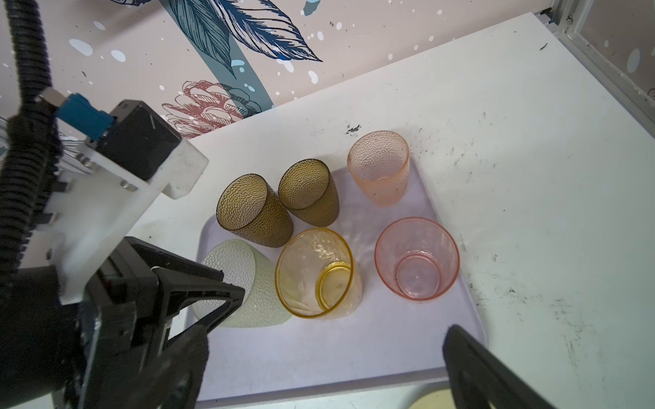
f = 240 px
depth reading for the surface at column 176, row 373: 7.6 centimetres
distance from camera to the surface at column 220, row 137: 57.8 centimetres
d(the surface at column 417, row 139, the surface at column 176, row 373): 38.3 centimetres
the surface at column 171, row 304 depth: 13.8 centimetres
distance camera to the surface at column 593, row 198: 26.2 centimetres
